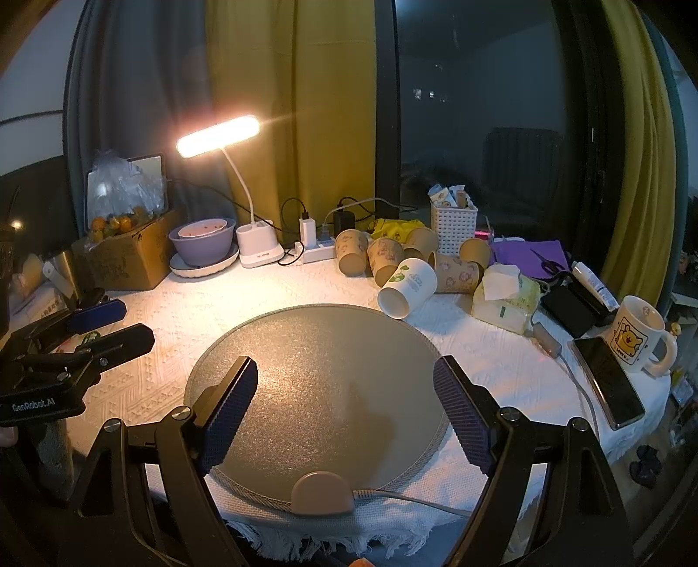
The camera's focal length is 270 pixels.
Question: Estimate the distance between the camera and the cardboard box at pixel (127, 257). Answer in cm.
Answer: ~42.4 centimetres.

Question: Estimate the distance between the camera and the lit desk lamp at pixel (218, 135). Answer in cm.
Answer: ~37.5 centimetres.

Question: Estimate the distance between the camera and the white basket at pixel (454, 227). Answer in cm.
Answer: ~54.6 centimetres.

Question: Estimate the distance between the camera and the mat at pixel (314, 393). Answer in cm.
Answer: ~27.6 centimetres.

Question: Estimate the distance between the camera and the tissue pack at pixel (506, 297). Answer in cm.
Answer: ~32.7 centimetres.

